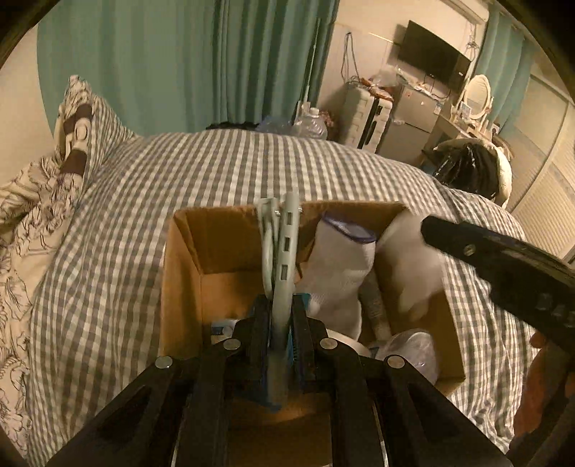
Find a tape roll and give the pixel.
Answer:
(345, 341)

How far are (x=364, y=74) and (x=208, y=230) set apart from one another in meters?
1.754

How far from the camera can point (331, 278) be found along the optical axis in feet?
0.504

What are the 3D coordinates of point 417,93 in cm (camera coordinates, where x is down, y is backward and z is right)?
(-100.0, -96.8, 89.9)

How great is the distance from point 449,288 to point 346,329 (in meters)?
0.208

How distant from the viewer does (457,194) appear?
387mm

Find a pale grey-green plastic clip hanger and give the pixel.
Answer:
(284, 244)

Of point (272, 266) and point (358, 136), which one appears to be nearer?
point (272, 266)

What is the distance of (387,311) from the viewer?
199mm

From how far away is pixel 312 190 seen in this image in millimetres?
300

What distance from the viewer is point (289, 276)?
0.105 metres

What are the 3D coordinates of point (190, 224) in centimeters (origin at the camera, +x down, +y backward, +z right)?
(-1.5, -14.7, -6.5)

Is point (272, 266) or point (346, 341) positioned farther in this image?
point (346, 341)

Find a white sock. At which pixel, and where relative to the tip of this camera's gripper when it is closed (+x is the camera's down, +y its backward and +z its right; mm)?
(338, 273), offset (-14, -22, 41)

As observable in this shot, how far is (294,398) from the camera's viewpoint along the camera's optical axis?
0.150 m

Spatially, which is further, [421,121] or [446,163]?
[421,121]

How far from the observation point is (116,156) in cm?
31.2

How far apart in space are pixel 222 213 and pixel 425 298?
0.178 metres

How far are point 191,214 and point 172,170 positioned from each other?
0.211 m

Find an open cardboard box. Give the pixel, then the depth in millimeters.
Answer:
(183, 287), 143 millimeters

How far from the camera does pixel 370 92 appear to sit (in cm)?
105.0
